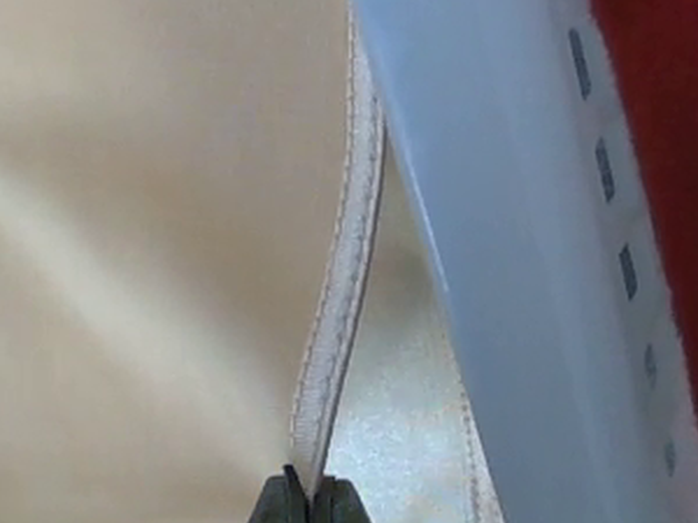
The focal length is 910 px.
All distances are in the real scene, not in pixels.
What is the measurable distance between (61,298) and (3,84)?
0.165 ft

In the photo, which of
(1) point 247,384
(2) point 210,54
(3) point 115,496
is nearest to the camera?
(2) point 210,54

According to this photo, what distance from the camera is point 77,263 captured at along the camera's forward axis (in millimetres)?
214

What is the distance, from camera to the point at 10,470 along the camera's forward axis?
0.785ft

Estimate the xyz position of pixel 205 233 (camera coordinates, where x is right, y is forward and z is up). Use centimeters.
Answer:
(-3.2, 20.2, 0.6)

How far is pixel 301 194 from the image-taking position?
19.3 cm

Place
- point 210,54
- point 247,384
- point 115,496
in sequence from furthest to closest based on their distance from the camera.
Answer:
point 115,496 > point 247,384 > point 210,54

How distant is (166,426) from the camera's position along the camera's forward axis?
0.220 metres

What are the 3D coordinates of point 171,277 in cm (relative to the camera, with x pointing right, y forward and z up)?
(-4.1, 20.8, -0.4)

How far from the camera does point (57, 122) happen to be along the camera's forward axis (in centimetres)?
20.4

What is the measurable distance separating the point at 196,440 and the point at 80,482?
3.9 cm

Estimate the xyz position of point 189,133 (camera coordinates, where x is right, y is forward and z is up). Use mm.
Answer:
(-34, 196, 27)

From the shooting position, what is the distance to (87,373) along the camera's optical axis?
0.223 meters

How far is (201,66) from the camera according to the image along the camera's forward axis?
0.626ft

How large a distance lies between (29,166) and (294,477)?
0.111 metres

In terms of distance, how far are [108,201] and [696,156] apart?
4.88 inches

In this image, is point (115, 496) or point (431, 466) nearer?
point (431, 466)

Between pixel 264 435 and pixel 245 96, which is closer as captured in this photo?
pixel 245 96

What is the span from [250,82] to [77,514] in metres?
0.126

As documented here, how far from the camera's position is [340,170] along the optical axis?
7.44 inches

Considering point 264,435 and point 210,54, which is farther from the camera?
point 264,435

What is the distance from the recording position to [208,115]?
194 mm
